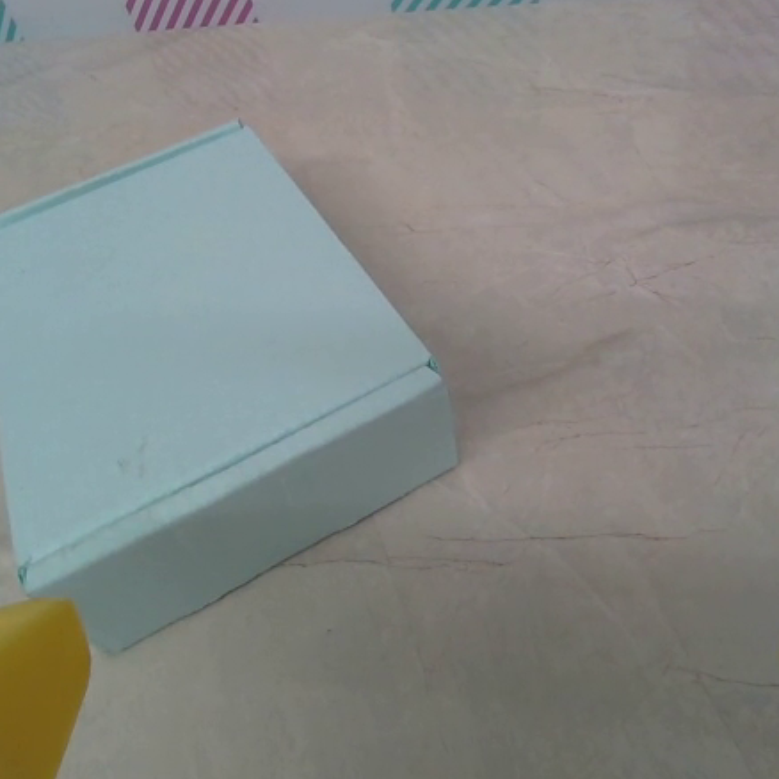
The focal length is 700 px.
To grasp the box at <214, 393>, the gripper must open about 4.0 in.
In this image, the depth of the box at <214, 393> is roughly 6.7 in.
